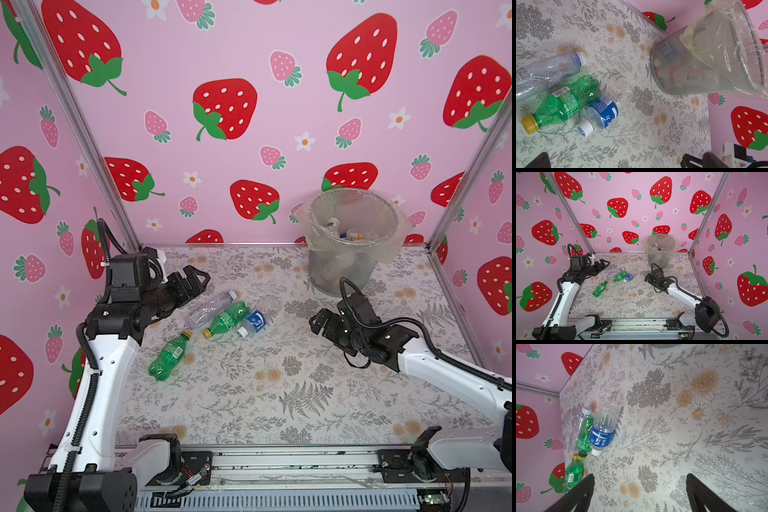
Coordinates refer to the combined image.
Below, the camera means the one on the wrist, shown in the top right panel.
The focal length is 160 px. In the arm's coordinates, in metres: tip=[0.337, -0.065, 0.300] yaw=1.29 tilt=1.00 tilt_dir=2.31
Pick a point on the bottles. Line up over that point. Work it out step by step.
Bottles: at (565, 103)
Where the gripper would land: (532, 140)
Gap right in the picture ≈ 0.036 m
Gap up in the picture ≈ 0.062 m
Picture right, in the arm's axes = (cos(yaw), sin(yaw)) = (cos(1.29), sin(1.29)) = (0.277, 0.961)
Picture up, in the arm's axes = (-sin(yaw), cos(yaw)) = (-0.961, 0.277)
Move = gap right * picture right + gap up * picture up = 0.036 * (0.277, 0.961) + 0.062 * (-0.961, 0.277) = (-0.050, 0.052) m
New position = tip + move = (0.337, -0.065) + (-0.050, 0.052) = (0.287, -0.013) m
Distance to move = sqrt((-0.050)^2 + 0.052^2) = 0.072 m
Lined up before moving (within 0.02 m)? 0.072 >= 0.02, so no
